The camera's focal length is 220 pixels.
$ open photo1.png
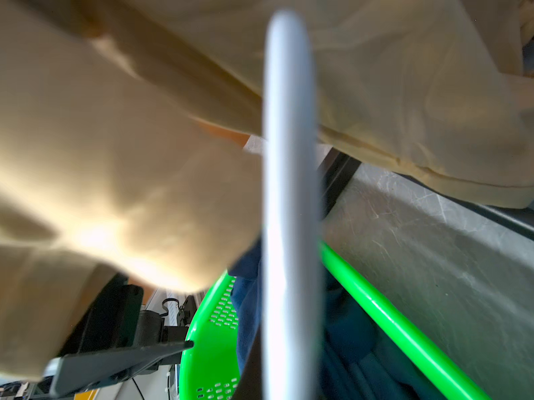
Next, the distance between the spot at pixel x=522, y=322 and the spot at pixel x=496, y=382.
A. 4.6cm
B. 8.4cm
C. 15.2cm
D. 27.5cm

A.

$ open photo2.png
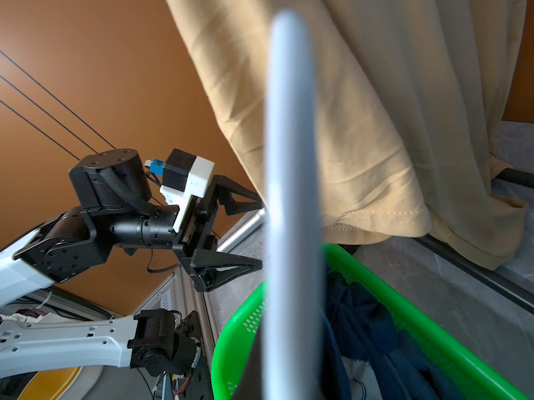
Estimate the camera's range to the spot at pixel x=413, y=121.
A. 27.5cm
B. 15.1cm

B.

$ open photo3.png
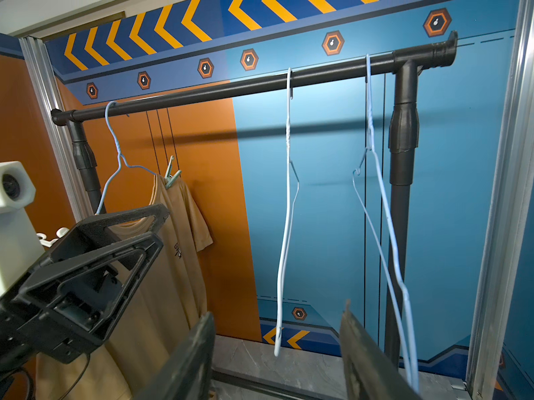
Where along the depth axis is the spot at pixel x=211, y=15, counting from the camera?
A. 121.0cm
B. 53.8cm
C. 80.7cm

B.

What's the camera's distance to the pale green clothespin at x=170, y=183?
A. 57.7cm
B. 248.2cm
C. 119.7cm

A.

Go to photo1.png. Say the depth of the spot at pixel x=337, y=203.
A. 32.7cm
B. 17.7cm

A.

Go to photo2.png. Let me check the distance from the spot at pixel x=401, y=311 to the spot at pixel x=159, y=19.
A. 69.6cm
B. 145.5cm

A.

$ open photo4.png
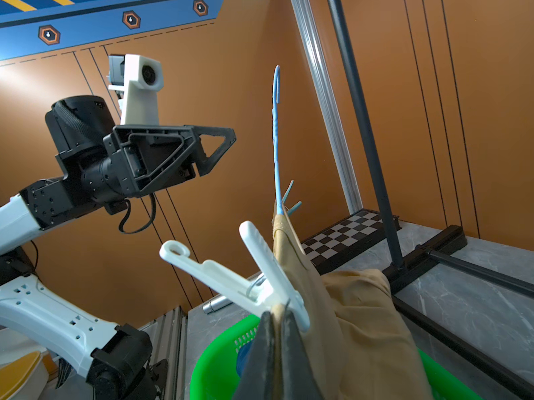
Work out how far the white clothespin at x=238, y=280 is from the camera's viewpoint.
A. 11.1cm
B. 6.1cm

A.

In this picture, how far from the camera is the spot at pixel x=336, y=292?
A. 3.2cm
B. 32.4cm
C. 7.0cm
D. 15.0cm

B.

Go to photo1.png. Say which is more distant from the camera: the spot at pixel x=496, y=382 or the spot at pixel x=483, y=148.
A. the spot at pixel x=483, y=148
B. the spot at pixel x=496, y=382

B.

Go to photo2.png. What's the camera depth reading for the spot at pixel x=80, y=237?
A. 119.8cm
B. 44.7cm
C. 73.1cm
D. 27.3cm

D.

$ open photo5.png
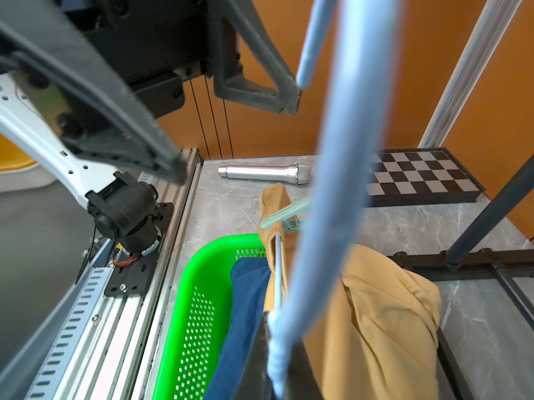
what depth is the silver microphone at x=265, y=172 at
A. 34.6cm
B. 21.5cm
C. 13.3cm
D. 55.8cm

D.

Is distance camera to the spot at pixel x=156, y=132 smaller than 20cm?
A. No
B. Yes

B.

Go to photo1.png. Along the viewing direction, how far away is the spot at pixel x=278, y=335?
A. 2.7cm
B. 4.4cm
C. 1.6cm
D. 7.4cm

D.

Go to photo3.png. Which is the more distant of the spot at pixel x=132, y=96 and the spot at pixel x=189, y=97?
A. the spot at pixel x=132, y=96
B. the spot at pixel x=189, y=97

A.

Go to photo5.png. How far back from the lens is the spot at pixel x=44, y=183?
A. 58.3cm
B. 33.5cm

A.

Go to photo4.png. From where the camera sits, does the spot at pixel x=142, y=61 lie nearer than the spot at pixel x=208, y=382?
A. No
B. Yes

B.

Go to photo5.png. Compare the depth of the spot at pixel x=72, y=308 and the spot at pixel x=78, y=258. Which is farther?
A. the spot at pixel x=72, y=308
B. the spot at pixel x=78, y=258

B.

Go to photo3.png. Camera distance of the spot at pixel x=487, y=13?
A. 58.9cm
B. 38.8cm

B.

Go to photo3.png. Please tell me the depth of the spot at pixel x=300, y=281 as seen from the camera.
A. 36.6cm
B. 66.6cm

B.

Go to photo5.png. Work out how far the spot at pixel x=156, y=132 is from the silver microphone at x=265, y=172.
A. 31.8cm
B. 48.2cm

B.

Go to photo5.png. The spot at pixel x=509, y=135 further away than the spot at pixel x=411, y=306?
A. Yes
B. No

A.

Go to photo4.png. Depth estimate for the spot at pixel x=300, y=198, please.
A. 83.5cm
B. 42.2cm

A.

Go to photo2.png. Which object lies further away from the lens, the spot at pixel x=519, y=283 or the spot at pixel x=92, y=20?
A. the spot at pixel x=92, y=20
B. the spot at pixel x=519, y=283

A.

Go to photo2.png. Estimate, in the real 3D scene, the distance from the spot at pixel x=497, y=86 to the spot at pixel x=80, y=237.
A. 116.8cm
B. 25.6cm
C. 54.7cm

C.

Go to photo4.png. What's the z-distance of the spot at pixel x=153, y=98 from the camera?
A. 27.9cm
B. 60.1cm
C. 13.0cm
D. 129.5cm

A.

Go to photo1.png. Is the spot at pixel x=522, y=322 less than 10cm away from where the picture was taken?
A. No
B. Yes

A.

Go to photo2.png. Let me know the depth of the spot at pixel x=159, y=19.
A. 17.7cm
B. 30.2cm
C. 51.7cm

C.

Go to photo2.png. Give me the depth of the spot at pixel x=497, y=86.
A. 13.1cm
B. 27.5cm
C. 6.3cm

B.

